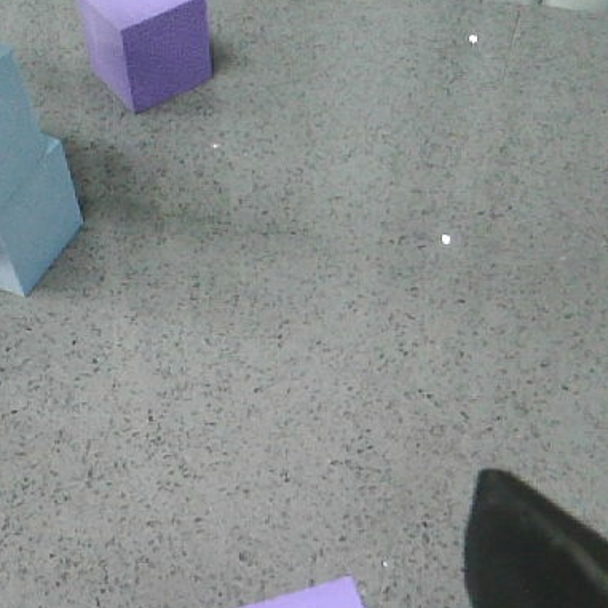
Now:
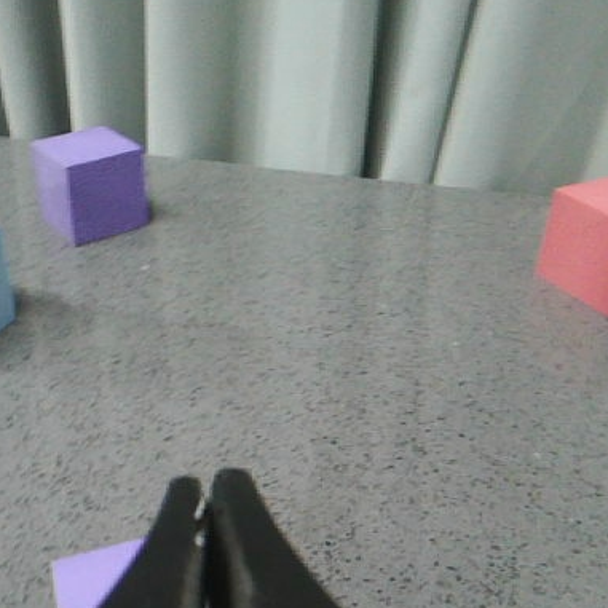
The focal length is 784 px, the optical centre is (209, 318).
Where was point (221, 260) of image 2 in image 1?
[299, 134]
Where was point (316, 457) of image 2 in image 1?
[412, 416]
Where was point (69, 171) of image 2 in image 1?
[123, 34]
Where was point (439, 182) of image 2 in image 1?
[551, 2]
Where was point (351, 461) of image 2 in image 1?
[448, 422]
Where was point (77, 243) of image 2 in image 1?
[137, 110]
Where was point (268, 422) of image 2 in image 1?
[360, 367]
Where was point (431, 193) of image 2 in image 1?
[542, 21]
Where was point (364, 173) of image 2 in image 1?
out of view
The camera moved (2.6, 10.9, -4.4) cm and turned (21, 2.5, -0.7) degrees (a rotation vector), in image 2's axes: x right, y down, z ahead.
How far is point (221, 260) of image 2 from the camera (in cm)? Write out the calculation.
Same point in image 1: (299, 134)
Lens distortion: small
With the camera's turn undone = (299, 134) rotated by (-21, -2.5, 0.7) degrees = (263, 426)
Parallax in y = 426 − 260 = 166 px
Pixels from centre = 426 − 318 = 108 px
Depth = (focal length × move down − pixels from centre × move ahead) / parallax = (784 × 10.9 − 108 × (-4.4)) / 166 = (8545.6 − (-475.2)) / 166 = 9020.8 / 166 = 54.3 cm
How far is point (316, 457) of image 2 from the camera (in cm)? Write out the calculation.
Same point in image 1: (412, 416)
Lens distortion: small
With the camera's turn undone = (412, 416) rotated by (-21, -2.5, 0.7) degrees = (395, 737)
Parallax in y = 737 − 457 = 280 px
Pixels from centre = 737 − 318 = 419 px
Depth = (focal length × move down − pixels from centre × move ahead) / parallax = (784 × 10.9 − 419 × (-4.4)) / 280 = (8545.6 − (-1843.6)) / 280 = 10389.2 / 280 = 37.1 cm
